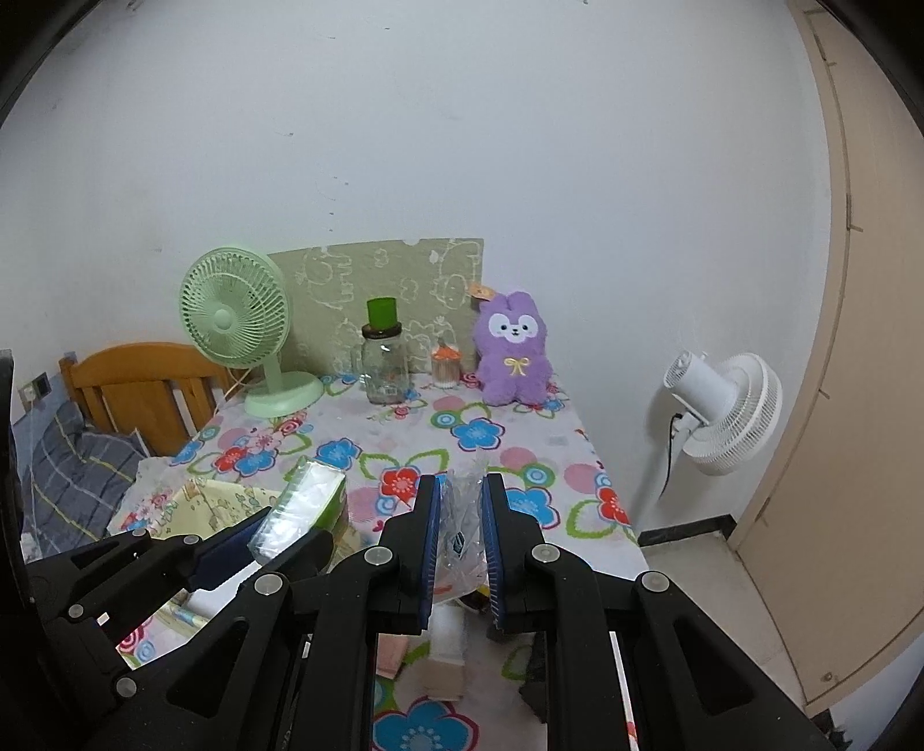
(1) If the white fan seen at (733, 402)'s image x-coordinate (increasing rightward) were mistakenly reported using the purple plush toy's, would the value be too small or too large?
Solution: too small
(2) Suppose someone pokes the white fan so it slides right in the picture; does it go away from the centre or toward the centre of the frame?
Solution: away from the centre
